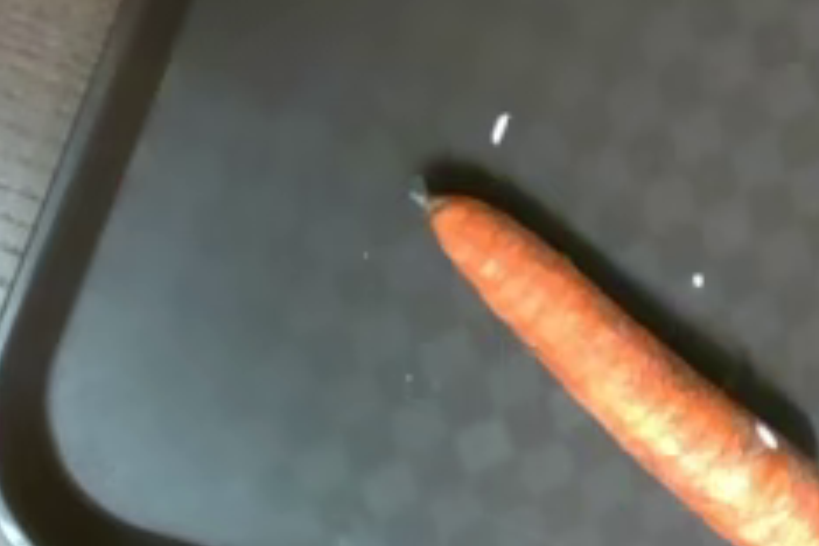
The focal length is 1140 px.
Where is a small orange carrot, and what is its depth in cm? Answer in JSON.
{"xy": [701, 442], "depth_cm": 25.9}
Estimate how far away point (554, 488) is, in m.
0.28
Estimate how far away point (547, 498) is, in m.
0.28
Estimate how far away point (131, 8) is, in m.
0.24
